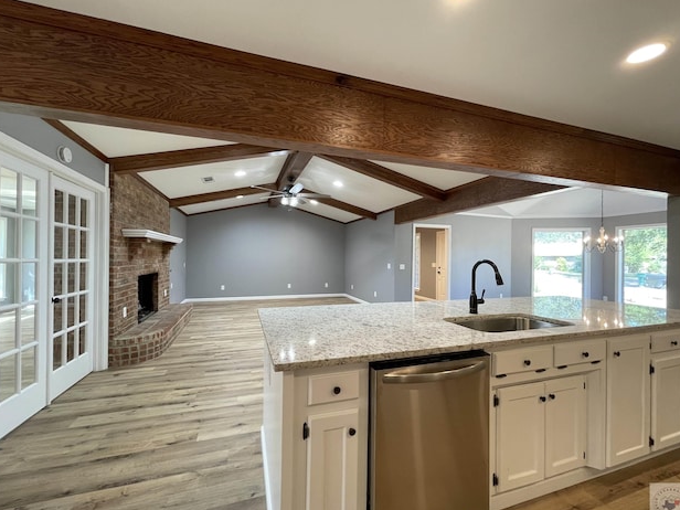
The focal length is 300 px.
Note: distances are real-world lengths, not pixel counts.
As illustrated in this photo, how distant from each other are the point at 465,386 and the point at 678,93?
227cm

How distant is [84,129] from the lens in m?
2.63

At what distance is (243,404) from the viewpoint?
2.60m

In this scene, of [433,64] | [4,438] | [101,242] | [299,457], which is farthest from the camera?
[101,242]

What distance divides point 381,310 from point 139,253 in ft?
12.1

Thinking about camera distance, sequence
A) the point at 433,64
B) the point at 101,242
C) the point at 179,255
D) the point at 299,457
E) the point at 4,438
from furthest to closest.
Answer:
the point at 179,255 → the point at 101,242 → the point at 4,438 → the point at 433,64 → the point at 299,457

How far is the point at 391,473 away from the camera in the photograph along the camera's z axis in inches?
50.9

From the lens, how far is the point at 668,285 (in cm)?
297

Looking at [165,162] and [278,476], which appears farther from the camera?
[165,162]

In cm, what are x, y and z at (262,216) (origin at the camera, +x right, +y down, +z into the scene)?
(-219, -107, 846)

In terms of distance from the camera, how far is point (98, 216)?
3.21m

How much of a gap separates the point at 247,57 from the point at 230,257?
23.6 feet

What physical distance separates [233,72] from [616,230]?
8.95m

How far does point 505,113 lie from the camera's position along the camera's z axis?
2112 millimetres

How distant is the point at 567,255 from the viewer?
25.3 feet

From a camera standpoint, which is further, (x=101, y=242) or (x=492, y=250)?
(x=492, y=250)

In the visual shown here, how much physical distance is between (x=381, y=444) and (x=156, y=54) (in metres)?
2.04

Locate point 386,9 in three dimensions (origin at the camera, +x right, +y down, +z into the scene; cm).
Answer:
(20, -103, 127)

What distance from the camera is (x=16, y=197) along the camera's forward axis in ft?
6.87

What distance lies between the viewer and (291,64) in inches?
63.7

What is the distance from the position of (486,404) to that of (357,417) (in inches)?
26.1

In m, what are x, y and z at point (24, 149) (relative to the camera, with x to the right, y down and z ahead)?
(-2.14, -0.72, 2.04)

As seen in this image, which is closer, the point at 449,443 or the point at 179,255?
the point at 449,443
